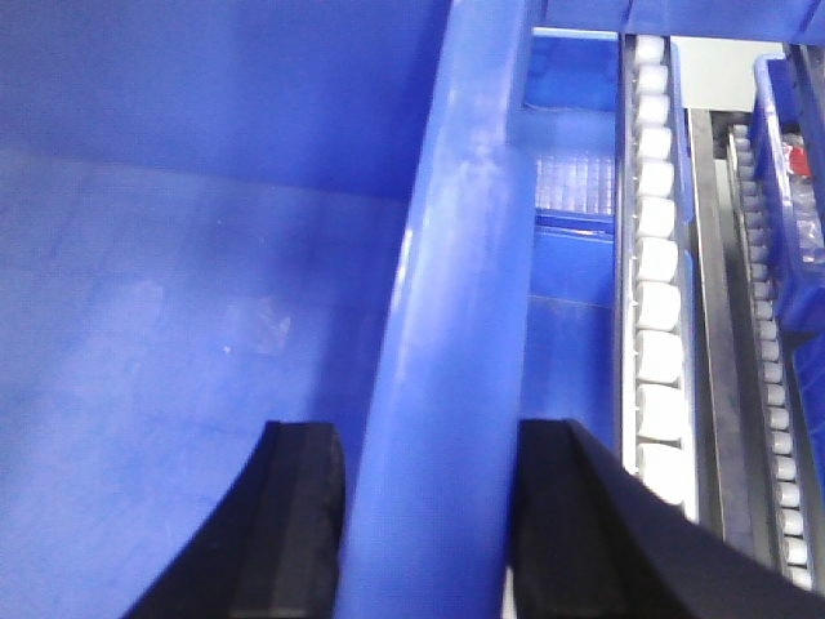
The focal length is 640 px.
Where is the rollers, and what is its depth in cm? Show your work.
Position in the image: (658, 295)
Edge pixels: (623, 278), (683, 276)
Apparent size = √((683 - 623)² + (278 - 276)²) = 60 px
Actual size ≈ 3.8 cm
Distance from the camera = focal length × actual size / apparent size = 640 × 3.8 / 60 = 40.5 cm
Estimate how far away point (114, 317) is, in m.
0.29
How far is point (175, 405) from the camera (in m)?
0.27
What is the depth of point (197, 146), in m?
0.30
